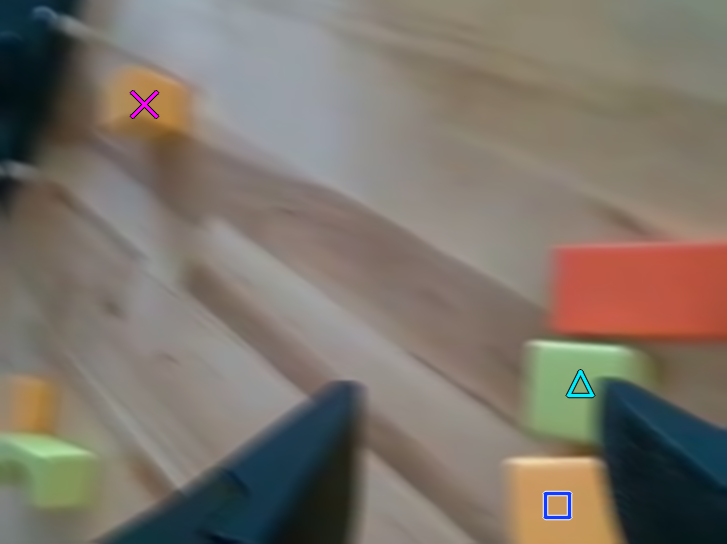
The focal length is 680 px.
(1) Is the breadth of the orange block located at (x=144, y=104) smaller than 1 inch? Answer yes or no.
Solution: no
